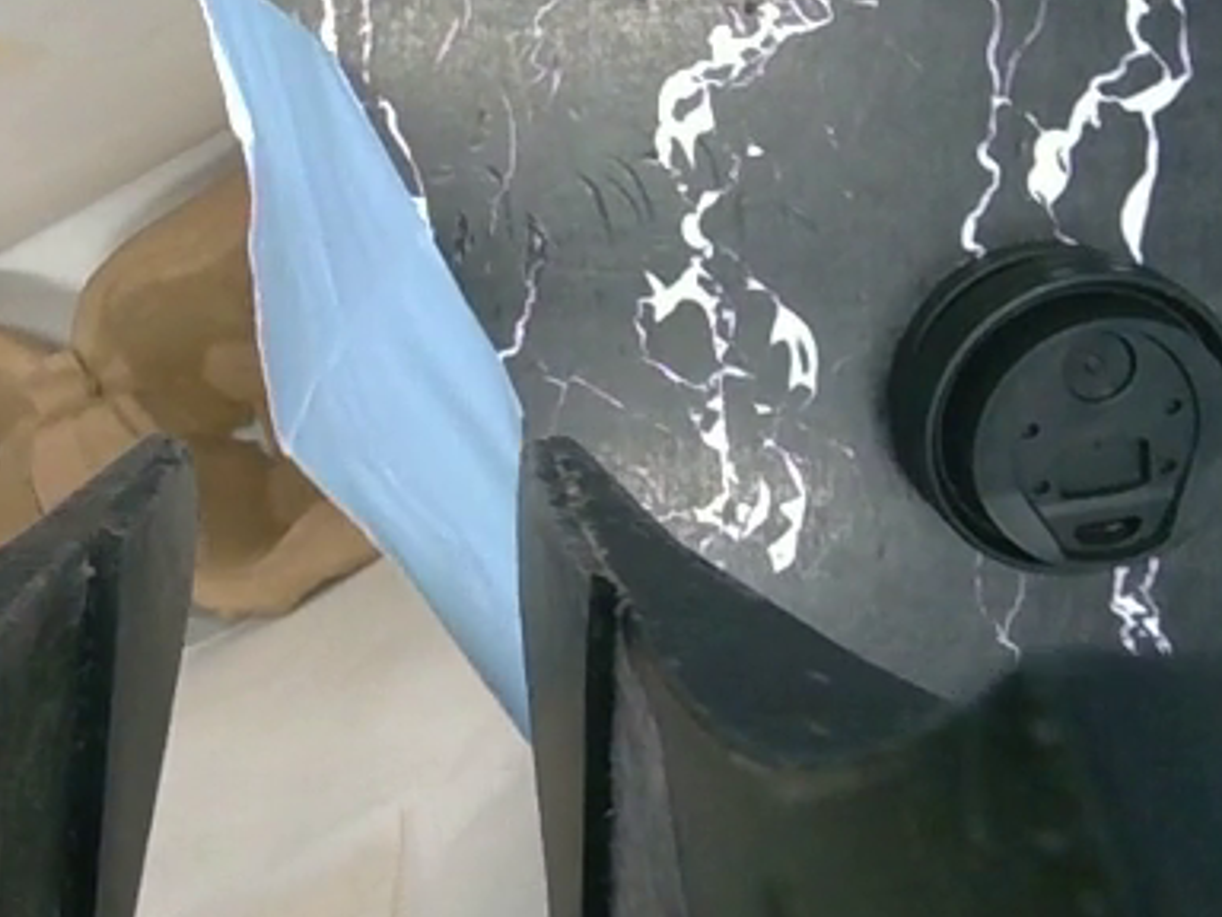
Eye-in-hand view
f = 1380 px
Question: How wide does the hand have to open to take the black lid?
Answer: 3.4 inches

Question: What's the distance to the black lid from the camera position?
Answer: 14.2 inches

